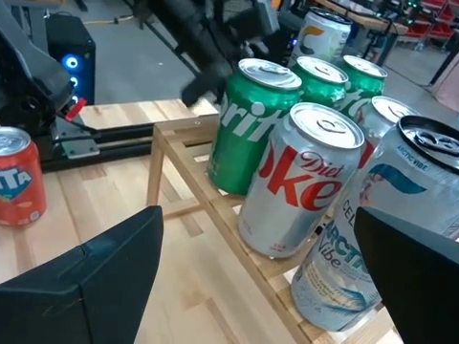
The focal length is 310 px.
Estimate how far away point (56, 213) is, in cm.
43.6
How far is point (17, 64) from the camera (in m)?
0.387
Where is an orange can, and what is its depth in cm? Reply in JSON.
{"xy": [5, 159], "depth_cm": 33.8}
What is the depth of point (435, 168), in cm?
13.9
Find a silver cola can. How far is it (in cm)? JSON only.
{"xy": [309, 162], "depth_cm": 20.0}
